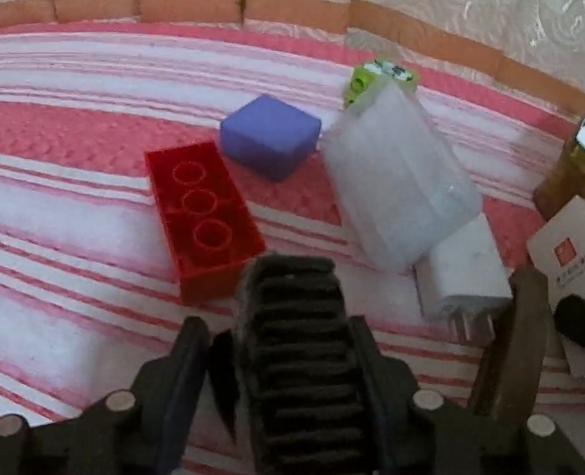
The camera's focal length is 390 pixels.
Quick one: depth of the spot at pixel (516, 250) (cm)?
about 18.7 cm
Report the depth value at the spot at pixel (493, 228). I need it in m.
about 0.195 m
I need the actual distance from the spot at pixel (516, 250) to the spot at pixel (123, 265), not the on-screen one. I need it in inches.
about 7.6 in
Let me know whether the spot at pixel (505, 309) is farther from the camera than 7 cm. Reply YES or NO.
YES
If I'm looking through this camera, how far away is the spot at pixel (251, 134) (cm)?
about 18.0 cm
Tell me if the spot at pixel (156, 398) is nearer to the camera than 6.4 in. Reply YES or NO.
YES
